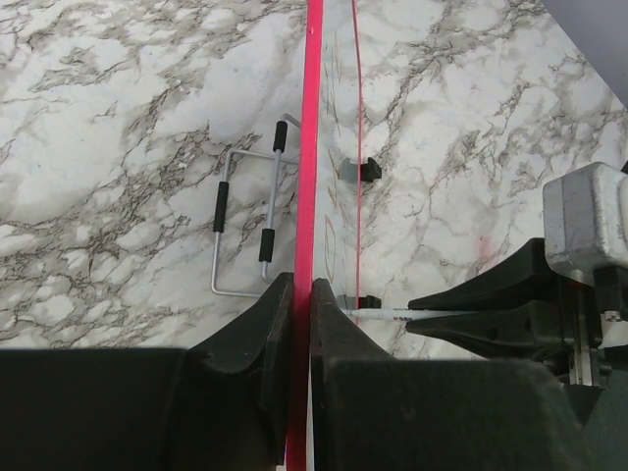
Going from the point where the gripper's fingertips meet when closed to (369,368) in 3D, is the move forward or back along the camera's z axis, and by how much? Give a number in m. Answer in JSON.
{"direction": "back", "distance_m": 0.115}

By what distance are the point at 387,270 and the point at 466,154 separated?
206 mm

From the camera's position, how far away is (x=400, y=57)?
1.679 feet

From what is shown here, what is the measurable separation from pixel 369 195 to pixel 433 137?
0.431 ft

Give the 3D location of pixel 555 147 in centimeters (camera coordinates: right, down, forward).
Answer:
(35.9, -13.9, 57.2)

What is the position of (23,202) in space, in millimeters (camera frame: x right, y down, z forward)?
(-262, -33, 339)

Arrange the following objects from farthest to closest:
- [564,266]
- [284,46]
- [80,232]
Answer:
1. [284,46]
2. [80,232]
3. [564,266]

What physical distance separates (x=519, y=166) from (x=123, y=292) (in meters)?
0.524

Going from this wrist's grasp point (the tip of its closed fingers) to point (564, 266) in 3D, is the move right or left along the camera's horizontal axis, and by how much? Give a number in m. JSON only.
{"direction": "right", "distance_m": 0.101}

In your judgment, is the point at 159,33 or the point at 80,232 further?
the point at 159,33

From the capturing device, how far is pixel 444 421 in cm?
3.1

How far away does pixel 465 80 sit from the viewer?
54.2 centimetres

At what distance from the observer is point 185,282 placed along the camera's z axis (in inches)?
14.50

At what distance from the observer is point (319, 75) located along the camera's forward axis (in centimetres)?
15.2

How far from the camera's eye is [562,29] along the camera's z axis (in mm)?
647

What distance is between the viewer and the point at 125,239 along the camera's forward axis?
0.359 meters

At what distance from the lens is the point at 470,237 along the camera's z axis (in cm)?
48.6

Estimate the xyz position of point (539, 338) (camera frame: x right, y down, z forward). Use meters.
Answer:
(0.105, 0.046, 0.180)

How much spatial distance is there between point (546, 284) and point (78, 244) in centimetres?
36.7

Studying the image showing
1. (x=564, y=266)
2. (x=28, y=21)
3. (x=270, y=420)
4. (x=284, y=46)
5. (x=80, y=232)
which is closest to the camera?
(x=270, y=420)

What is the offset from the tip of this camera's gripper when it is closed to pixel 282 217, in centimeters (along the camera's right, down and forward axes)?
(-3.1, -4.3, 26.3)

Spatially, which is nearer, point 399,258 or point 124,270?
point 124,270

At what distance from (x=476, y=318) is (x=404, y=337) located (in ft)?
0.679

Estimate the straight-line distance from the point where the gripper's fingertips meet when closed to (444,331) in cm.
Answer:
14.5

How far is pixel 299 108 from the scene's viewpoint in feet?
1.466

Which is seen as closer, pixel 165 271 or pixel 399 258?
pixel 165 271

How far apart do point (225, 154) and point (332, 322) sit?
344 millimetres
